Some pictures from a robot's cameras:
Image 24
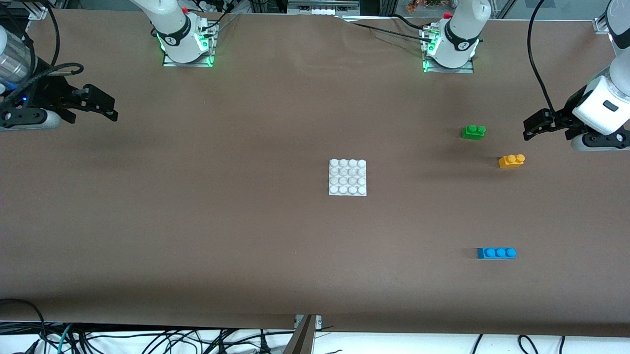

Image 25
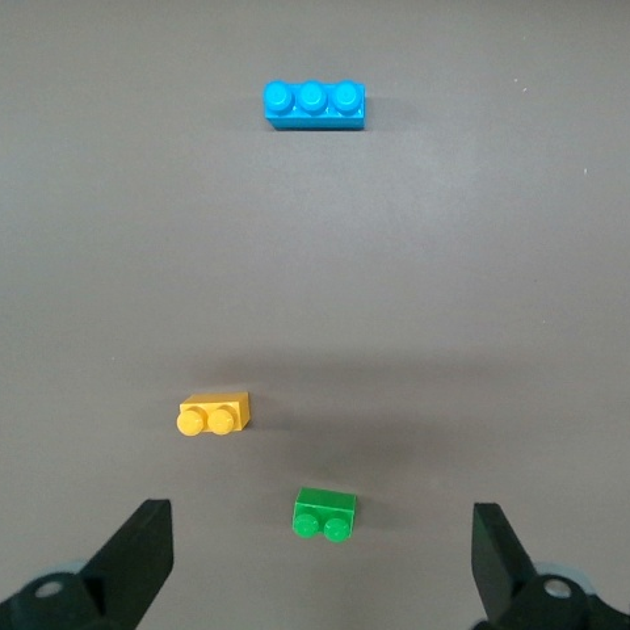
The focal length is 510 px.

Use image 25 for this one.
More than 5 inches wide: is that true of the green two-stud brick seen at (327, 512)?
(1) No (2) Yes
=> 1
